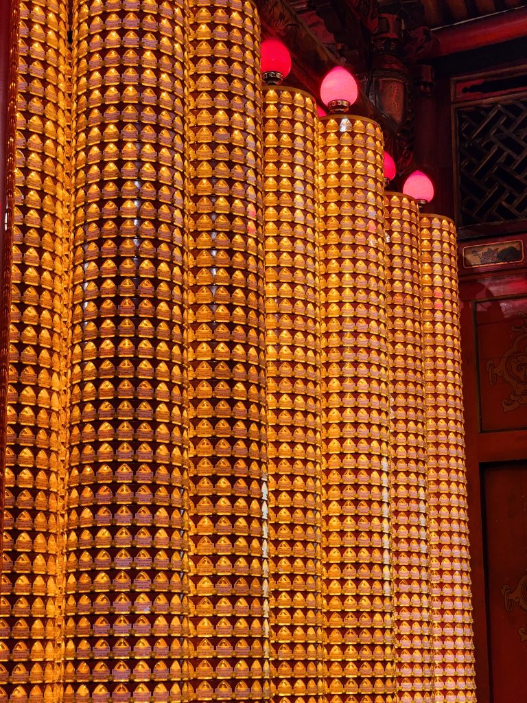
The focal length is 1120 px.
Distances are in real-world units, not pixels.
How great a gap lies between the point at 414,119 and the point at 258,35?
302 cm

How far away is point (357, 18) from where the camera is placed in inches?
245

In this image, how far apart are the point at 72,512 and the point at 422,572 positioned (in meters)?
2.37

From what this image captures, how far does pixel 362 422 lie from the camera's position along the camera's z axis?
4.80 m

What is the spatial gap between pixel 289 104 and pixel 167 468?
75.6 inches

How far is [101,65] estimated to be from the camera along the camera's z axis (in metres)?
3.79

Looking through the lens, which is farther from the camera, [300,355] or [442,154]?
[442,154]

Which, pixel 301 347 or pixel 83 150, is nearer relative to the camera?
pixel 83 150

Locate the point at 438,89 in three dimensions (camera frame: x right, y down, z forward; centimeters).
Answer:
(114, -171, 727)

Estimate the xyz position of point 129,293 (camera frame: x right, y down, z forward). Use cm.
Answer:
(-43, -19, 357)

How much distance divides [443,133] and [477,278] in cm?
101

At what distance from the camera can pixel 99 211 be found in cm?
364

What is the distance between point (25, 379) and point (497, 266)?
160 inches

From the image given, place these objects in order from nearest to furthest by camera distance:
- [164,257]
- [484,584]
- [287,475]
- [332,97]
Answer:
1. [164,257]
2. [287,475]
3. [332,97]
4. [484,584]

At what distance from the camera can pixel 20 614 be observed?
10.8ft

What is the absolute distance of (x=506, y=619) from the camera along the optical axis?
650 cm

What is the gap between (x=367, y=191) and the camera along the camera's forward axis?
5109 millimetres

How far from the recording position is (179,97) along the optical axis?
386 centimetres

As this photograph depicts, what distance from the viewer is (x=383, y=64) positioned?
6824 millimetres

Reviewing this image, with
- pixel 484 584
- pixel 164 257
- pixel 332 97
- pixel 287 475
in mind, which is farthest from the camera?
pixel 484 584

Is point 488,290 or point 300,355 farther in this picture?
point 488,290

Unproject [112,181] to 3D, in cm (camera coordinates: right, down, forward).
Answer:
(-49, -56, 366)

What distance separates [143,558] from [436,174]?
4.40m
